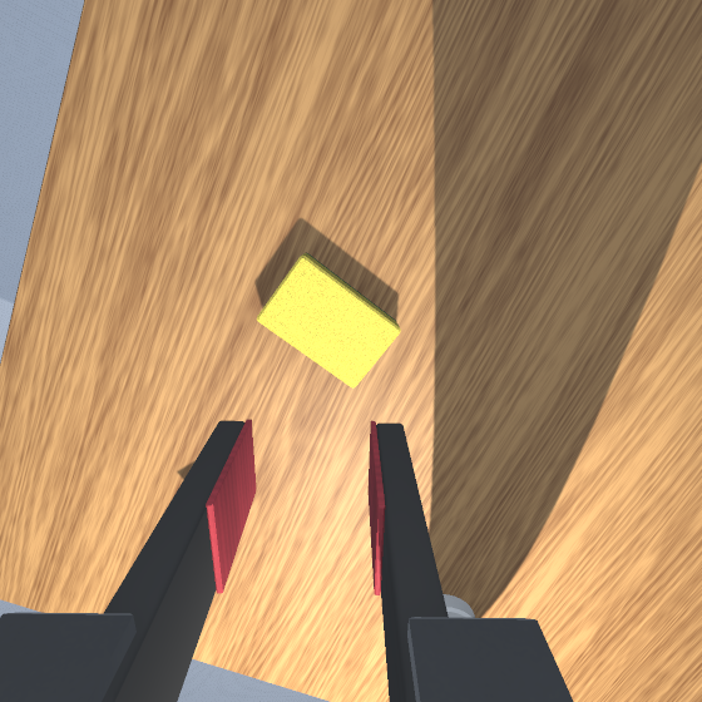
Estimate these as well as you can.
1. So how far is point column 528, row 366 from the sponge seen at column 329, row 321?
20.0cm
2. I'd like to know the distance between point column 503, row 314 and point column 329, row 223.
17.9cm
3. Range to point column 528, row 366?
40.6cm
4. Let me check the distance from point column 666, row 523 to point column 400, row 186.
46.1cm
